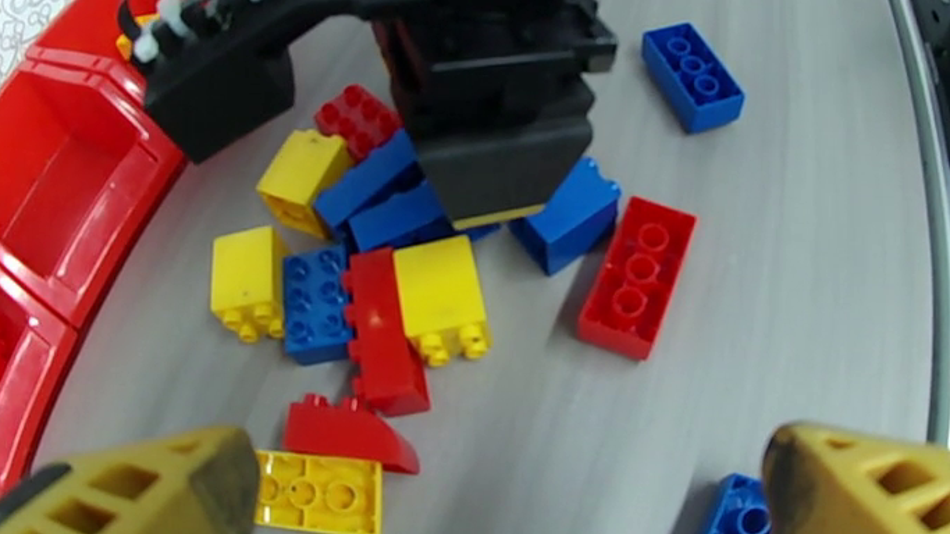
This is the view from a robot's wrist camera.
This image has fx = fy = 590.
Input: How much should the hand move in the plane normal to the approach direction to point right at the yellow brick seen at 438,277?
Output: Left by 2.5 centimetres, down by 5.3 centimetres.
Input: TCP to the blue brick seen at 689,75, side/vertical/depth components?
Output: Right by 10.1 centimetres, up by 0.2 centimetres, forward by 23.0 centimetres.
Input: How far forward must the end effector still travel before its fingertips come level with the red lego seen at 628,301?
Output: ~12.4 centimetres.
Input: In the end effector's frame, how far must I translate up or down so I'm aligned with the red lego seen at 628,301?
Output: Down by 6.2 centimetres.
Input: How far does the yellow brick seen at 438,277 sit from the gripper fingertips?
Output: ~14.2 centimetres.
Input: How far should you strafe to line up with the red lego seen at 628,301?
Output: Right by 5.1 centimetres.
